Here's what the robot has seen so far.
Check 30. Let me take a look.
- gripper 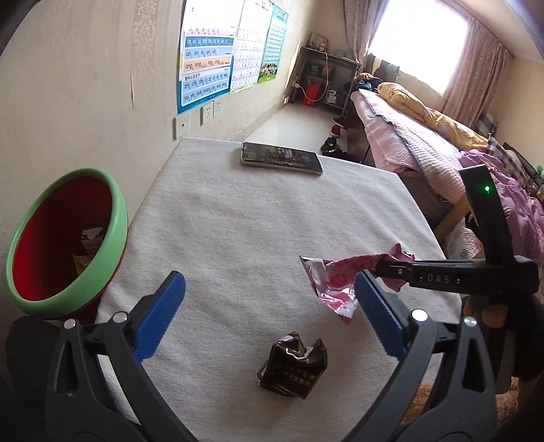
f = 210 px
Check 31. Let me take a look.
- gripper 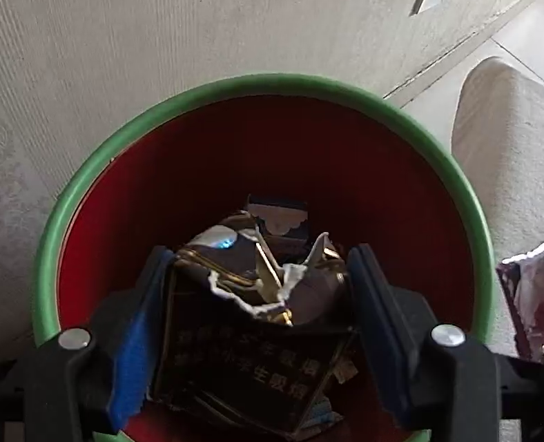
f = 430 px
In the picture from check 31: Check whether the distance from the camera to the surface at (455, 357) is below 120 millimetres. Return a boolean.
True
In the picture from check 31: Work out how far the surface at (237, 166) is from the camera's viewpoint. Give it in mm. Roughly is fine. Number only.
308
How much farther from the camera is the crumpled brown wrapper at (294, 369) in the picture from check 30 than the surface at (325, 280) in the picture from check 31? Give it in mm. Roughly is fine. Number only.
31
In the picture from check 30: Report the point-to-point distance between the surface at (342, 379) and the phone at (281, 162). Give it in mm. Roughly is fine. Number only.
357
